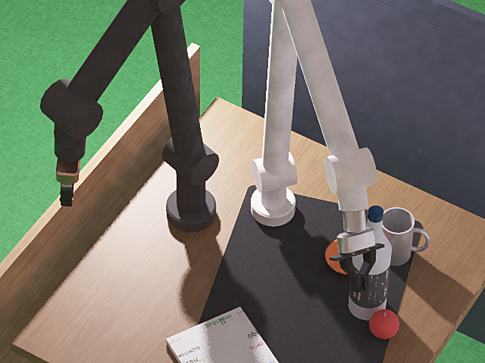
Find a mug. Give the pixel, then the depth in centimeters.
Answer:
[402,234], 432.8 centimeters

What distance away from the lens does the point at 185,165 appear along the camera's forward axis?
4310 mm

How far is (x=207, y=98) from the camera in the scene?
5514mm

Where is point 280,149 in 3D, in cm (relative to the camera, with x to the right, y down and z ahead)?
(7.7, -6.5, 429.6)

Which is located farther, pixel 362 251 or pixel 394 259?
pixel 394 259

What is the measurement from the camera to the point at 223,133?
4.638 m

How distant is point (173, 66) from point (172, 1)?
19.8cm

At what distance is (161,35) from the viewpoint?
156.74 inches

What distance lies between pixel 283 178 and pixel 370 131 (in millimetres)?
405

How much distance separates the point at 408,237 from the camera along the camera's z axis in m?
4.346

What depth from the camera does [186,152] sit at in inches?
168.68

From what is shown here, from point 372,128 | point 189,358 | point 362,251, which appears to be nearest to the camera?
point 362,251

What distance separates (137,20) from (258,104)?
101.7 centimetres

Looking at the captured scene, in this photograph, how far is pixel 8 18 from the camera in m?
5.692

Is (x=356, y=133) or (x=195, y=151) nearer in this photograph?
(x=195, y=151)

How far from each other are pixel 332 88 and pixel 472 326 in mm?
1280

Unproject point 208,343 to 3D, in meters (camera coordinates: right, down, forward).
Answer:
(-0.067, 0.324, 4.255)

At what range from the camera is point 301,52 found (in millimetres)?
3897
